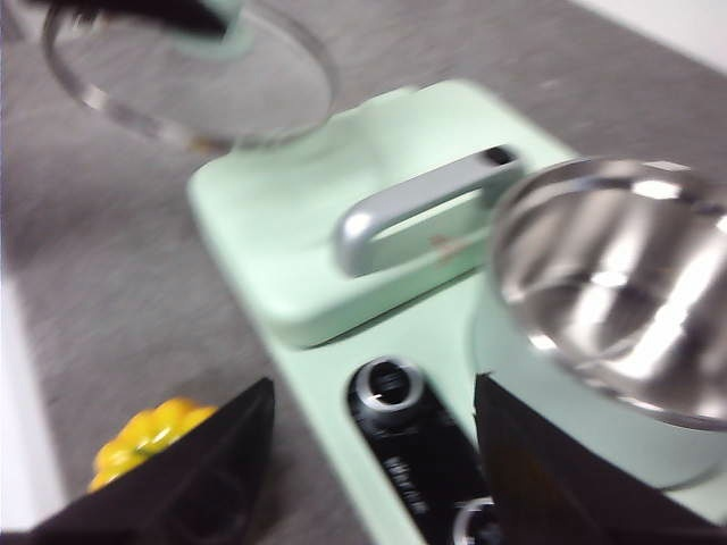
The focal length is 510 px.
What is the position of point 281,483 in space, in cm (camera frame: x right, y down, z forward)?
(-5.6, 13.0, 31.5)

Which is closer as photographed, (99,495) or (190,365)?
(99,495)

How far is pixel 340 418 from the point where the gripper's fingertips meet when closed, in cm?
16.8

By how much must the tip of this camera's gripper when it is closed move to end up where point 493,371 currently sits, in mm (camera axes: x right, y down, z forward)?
(62, 23, 145)

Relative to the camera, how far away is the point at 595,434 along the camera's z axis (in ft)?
0.743

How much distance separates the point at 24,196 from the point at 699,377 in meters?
0.552

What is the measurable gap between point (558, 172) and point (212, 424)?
236 mm

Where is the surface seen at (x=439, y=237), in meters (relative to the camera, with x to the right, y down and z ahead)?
(0.042, -0.021, 0.321)

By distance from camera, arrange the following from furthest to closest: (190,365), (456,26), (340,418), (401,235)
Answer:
(456,26)
(190,365)
(401,235)
(340,418)

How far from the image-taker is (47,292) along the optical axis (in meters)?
0.407

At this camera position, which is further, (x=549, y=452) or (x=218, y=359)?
(x=218, y=359)

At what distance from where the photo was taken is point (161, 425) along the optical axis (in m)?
0.287

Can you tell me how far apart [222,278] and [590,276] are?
0.897 feet

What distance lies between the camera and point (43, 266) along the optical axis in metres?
0.424

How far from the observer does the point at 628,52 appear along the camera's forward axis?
0.651 meters

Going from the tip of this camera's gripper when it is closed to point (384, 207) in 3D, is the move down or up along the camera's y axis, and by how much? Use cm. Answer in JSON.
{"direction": "up", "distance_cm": 6.6}

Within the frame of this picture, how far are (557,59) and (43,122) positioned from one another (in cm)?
60.0

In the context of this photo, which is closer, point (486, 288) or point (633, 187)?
point (486, 288)

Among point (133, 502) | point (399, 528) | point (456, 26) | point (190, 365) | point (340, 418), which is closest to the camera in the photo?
point (133, 502)

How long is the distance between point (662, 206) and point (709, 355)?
8.4 cm

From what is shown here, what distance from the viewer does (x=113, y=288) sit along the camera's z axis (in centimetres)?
40.9

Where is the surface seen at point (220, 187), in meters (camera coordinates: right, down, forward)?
(-0.105, -0.057, 0.355)

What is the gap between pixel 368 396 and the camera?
0.270 m

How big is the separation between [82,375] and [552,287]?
322 millimetres

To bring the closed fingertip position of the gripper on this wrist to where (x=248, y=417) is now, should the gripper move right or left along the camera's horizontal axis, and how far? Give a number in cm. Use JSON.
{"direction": "left", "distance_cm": 2.5}

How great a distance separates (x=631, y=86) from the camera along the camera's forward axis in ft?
1.971

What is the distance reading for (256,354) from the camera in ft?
1.217
